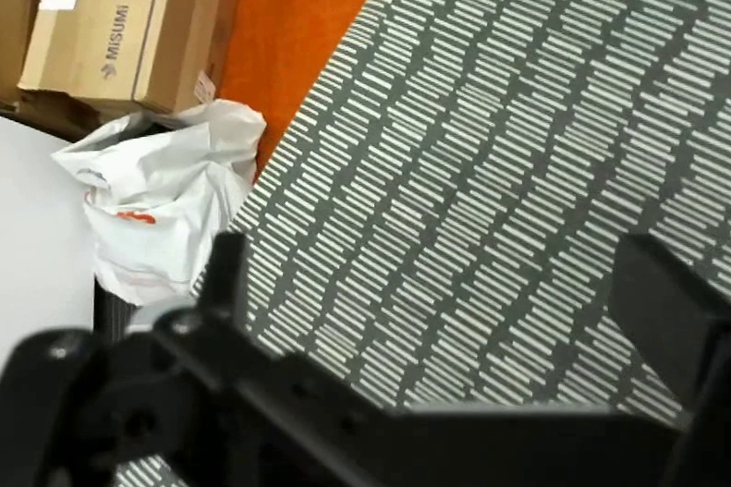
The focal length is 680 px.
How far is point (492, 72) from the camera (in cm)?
44.4
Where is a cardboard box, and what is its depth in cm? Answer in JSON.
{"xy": [128, 46], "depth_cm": 101.9}
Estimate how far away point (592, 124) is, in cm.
41.7
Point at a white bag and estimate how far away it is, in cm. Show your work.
Location: (169, 180)
Edge pixels: (92, 227), (254, 170)
Apparent size = √((254 - 92)² + (227 - 170)²) = 172 px
True size ≈ 25.8 cm
Distance from the camera = focal length · true size / apparent size = 680 · 25.8 / 172 = 102.0 cm
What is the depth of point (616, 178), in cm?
40.7
